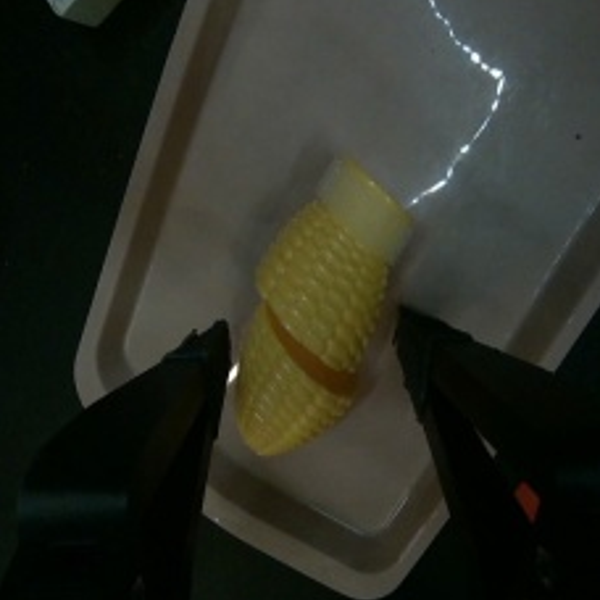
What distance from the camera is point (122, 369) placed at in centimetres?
14.5

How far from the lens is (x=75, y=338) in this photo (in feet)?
0.48

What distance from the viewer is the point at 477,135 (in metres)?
0.12

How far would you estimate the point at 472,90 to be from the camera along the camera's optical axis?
11.9 cm

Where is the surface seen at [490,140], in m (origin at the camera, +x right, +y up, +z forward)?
(0.057, 0.036, 0.122)

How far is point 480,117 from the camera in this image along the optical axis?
12.1cm

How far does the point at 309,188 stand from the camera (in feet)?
0.42

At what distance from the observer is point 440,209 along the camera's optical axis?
0.419ft

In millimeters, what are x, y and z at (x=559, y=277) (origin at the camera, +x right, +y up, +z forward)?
(80, 5, 128)

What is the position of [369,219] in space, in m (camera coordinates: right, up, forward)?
(0.019, 0.016, 0.112)

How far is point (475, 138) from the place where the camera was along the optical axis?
122 mm

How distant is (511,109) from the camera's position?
4.72 inches
